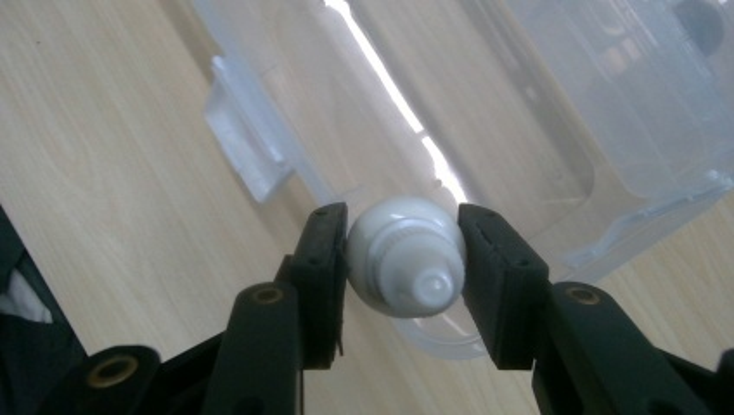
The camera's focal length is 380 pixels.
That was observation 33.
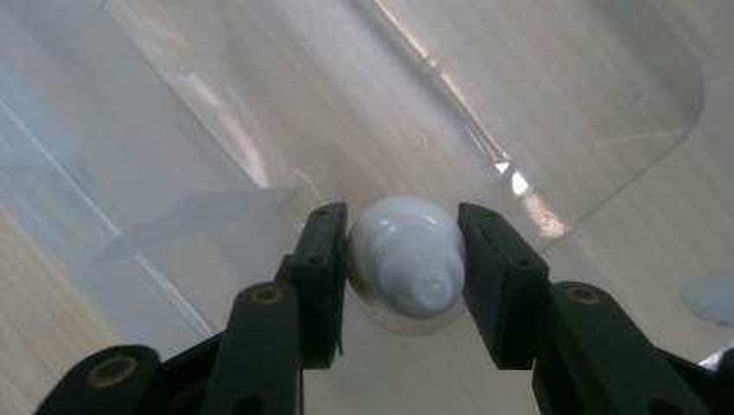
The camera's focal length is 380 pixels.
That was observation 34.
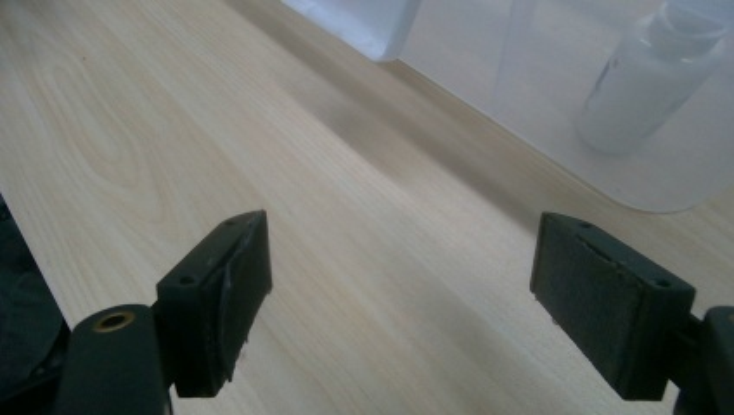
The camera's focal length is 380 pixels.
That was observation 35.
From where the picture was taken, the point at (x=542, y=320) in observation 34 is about 7 centimeters away.
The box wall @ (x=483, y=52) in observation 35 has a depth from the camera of 20 centimeters.
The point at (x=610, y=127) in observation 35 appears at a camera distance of 16 centimeters.
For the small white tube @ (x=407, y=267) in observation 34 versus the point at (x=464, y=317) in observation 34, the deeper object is the point at (x=464, y=317) in observation 34.
